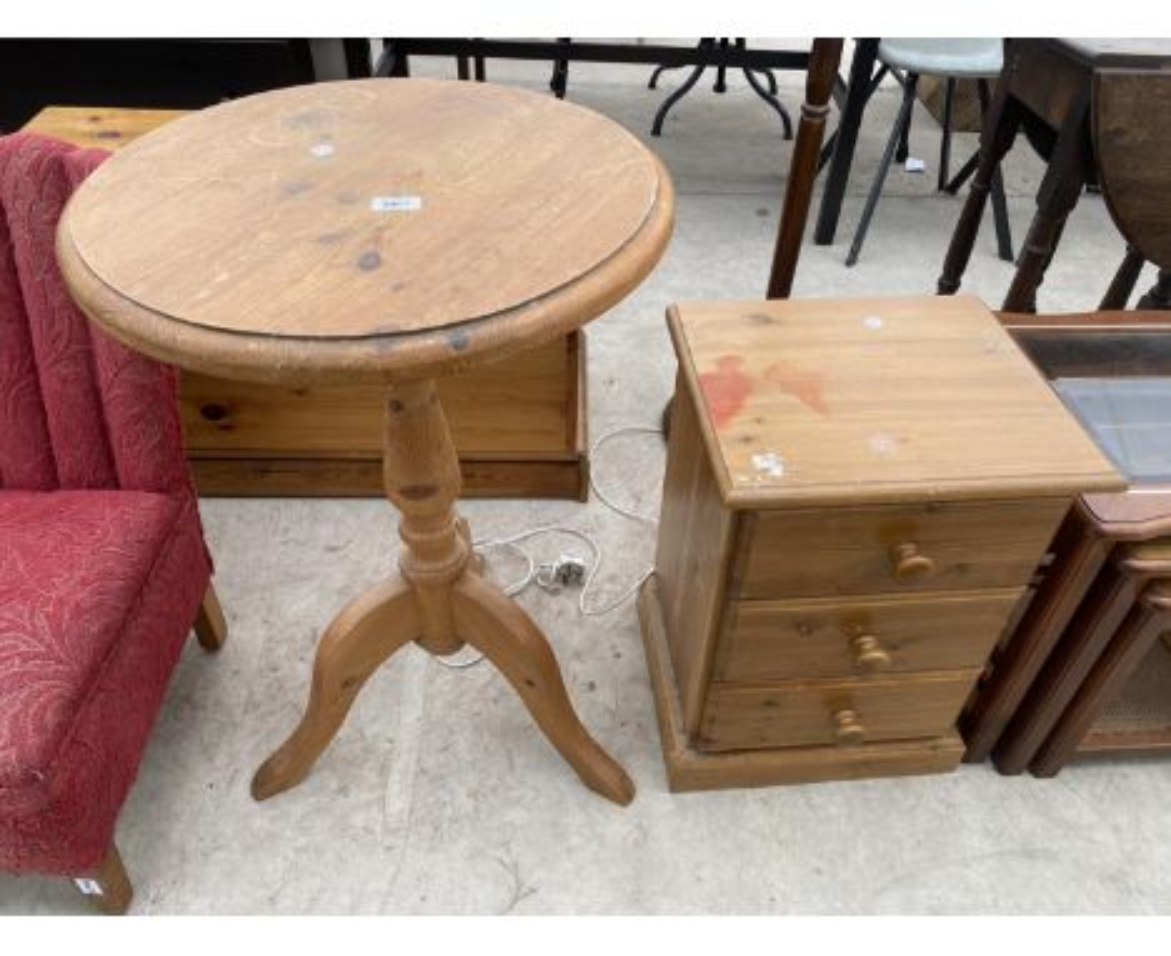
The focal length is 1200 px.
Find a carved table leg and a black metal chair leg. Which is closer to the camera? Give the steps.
Carved table leg: pixel (434, 611), depth ≈ 136.7 cm
Black metal chair leg: pixel (884, 168), depth ≈ 262.6 cm
Comparison: 136.7 < 262.6
Answer: carved table leg
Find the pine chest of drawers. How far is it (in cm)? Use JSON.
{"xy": [846, 531], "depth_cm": 120.4}
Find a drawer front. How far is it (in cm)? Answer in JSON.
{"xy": [897, 549], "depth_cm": 122.0}
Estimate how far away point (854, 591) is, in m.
1.26
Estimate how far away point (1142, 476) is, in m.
1.29
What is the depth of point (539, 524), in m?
1.86
